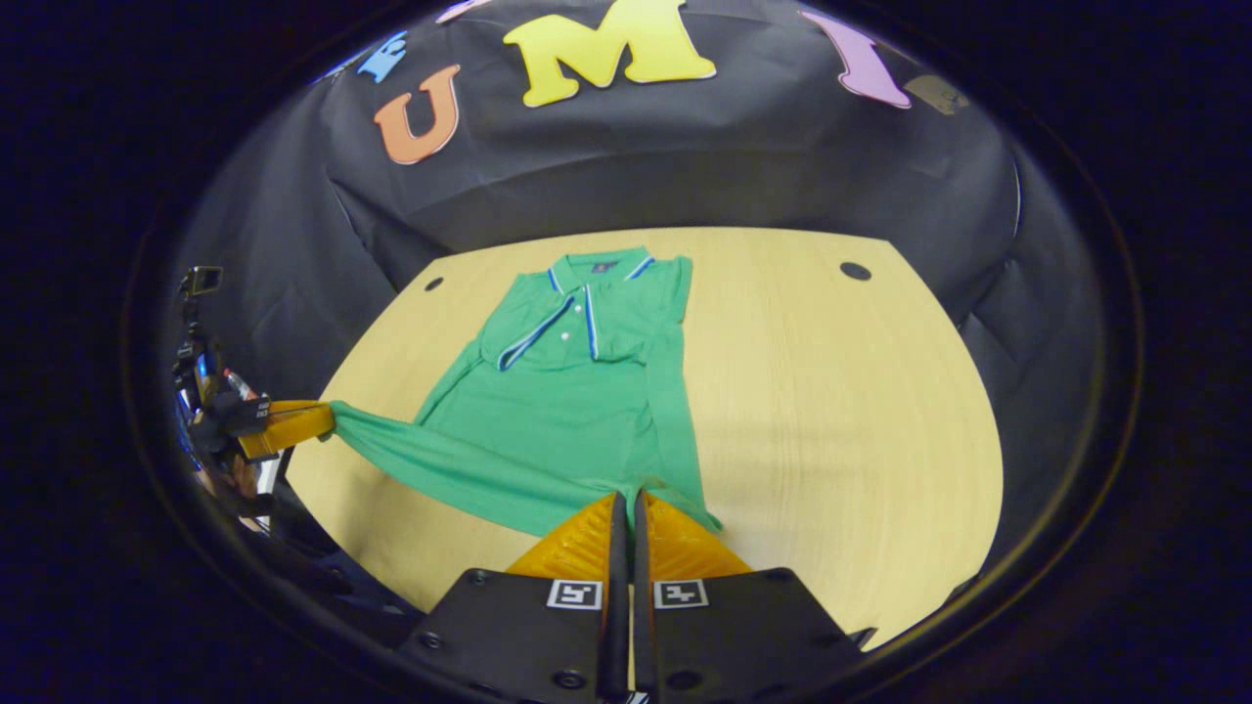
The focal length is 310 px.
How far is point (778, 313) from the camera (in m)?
0.355
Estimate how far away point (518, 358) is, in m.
0.380
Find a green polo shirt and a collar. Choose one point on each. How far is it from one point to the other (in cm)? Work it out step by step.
Green polo shirt: at (550, 426), depth ≈ 30.3 cm
Collar: at (628, 260), depth ≈ 49.7 cm
Offset across the image ≈ 27.5 cm
Depth offset = 49.7 − 30.3 = 19.4 cm
Total distance = √(offset across the image² + depth offset²) = √(27.5² + 19.4²) = 33.7 cm
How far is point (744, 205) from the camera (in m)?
0.491
